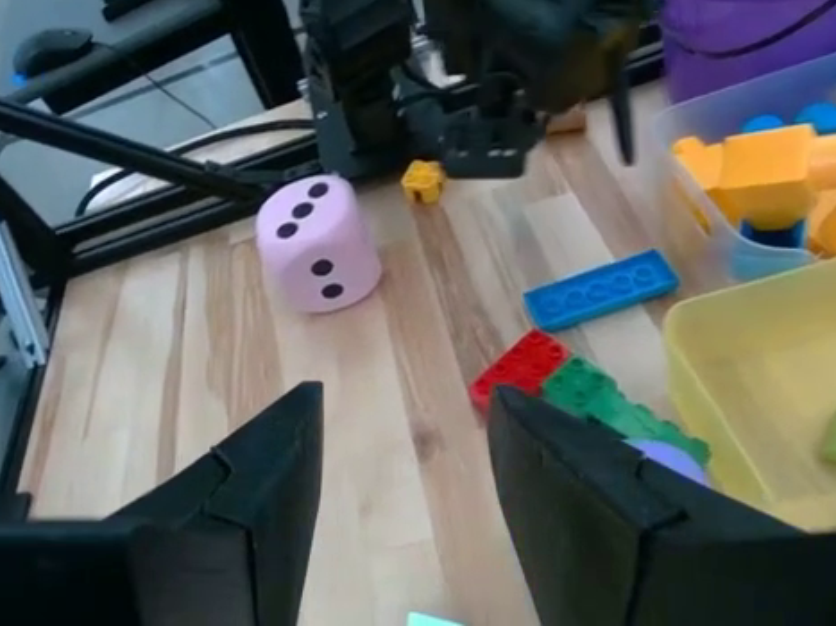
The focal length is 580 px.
Which way would you flick the pink die at (314,240), right or left from the camera's view, to widen its gap to the blue block at (632,279)?
left
If the photo were read like a map with north at the top, which of the small yellow block at (421,181) or the red block at (537,355) would be further north?
the small yellow block
In a left-right mirrored copy of the photo, which side of the red block at (537,355) is the pink die at (314,240) on, left or right?
right
If a scanner swept across the photo starting from its left edge, which would it reach first, the small yellow block at (421,181) or the blue block at (632,279)?
the small yellow block
